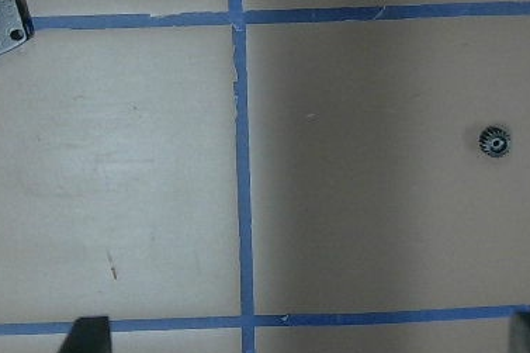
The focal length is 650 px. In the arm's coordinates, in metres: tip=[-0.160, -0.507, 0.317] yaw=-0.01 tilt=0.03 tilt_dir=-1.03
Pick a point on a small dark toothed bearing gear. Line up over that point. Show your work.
Small dark toothed bearing gear: pixel (494, 138)
Going straight down, the gripper lands at: (268, 108)
Error right in the picture ≈ 0.167 m
Error up in the picture ≈ -0.026 m
Picture right, in the arm's axes = (cos(yaw), sin(yaw)) = (cos(-0.01), sin(-0.01)) = (1.000, -0.010)
Picture up, in the arm's axes = (-sin(yaw), cos(yaw)) = (0.010, 1.000)
Move = error right · picture right + error up · picture up = 0.167 · (1.000, -0.010) + (-0.026) · (0.010, 1.000) = (0.167, -0.028) m
Target = tip + move = (-0.160, -0.507) + (0.167, -0.028) = (0.007, -0.535) m
Length of the move = √(0.167² + (-0.028)²) = 0.169 m
Already lined up (within 0.02 m)? 0.169 ≥ 0.02, so no
